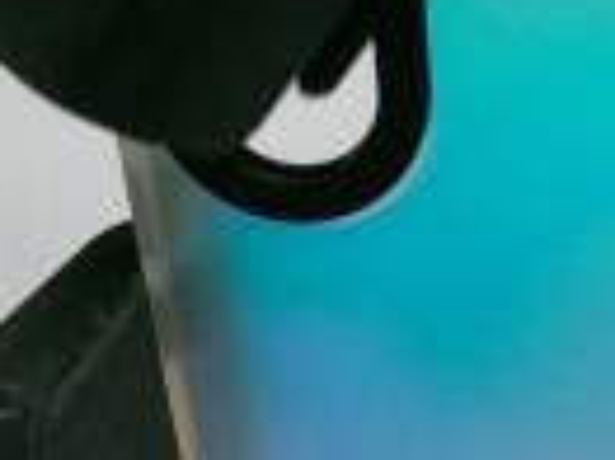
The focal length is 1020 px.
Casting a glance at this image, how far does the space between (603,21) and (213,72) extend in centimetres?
2.3

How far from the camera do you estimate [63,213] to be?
32.7 centimetres

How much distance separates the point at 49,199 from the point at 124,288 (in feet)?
0.85

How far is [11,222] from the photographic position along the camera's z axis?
32.4 centimetres

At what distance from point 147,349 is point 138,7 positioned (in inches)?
1.19

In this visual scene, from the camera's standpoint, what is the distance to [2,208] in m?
0.33

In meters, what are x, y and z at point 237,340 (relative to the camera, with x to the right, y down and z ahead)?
(-0.004, 0.008, 0.075)

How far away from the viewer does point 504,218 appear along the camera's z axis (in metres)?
0.07

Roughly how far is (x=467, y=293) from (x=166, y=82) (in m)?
0.02

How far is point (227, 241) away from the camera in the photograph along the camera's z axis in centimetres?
7.1

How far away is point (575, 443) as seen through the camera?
0.07 m

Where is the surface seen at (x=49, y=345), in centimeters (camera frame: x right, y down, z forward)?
(-1.7, 0.8, 7.5)

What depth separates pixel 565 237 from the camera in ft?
0.21

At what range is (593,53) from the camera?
58 mm

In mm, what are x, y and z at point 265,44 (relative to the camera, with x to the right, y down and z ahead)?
(-2, -11, 62)

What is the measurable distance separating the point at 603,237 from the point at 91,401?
0.118ft

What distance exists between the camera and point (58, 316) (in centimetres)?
7.8

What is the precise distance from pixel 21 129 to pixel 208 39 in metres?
0.31
